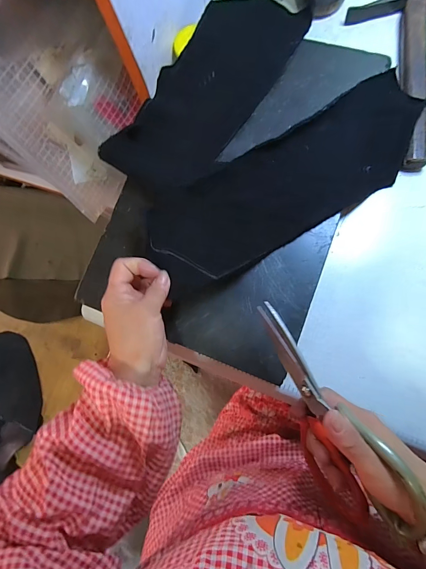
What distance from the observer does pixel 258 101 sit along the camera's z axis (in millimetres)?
383

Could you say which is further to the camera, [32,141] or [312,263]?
[32,141]

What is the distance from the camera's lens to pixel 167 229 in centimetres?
34.8

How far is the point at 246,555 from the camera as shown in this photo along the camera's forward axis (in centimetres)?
19.2

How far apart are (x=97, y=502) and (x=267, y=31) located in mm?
537

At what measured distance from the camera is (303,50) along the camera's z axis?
39.0 cm

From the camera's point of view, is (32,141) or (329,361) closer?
(329,361)

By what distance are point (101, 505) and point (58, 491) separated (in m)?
0.040

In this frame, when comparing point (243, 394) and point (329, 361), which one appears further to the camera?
point (243, 394)

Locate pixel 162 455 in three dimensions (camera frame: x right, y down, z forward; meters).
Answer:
(-0.043, 0.147, 0.266)

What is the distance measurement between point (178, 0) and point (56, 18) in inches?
5.64

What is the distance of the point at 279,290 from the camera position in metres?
0.338

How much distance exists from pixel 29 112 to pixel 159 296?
10.62 inches

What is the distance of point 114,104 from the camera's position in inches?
15.43

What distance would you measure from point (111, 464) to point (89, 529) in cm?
5.3

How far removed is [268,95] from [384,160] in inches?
6.12

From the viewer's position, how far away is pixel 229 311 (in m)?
0.341

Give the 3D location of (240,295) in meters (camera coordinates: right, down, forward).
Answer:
(0.031, 0.013, 0.343)

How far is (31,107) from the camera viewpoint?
1.209 ft

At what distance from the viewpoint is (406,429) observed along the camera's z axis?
0.320m

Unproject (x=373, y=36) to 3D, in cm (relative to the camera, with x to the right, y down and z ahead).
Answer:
(20.5, -31.4, 40.8)
